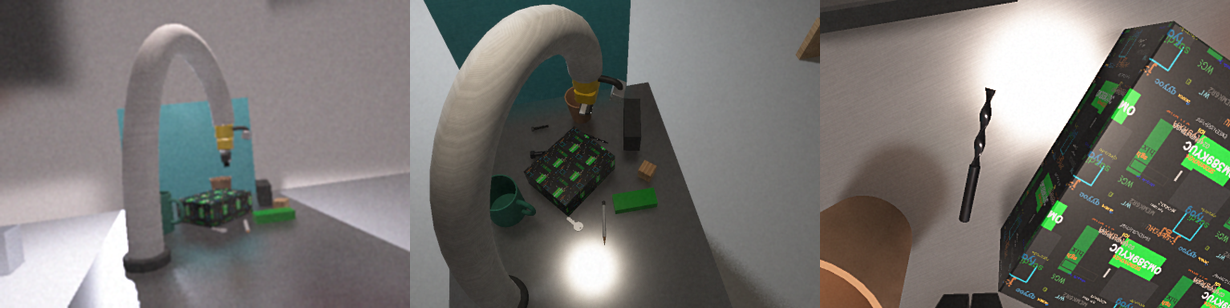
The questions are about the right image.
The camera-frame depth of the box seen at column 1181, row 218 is 15.3 cm.
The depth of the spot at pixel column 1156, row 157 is 14.5 cm.
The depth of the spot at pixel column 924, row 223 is 21.5 cm.
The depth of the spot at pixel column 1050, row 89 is 19.7 cm.
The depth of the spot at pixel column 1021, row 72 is 19.4 cm.
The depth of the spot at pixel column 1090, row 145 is 14.7 cm.
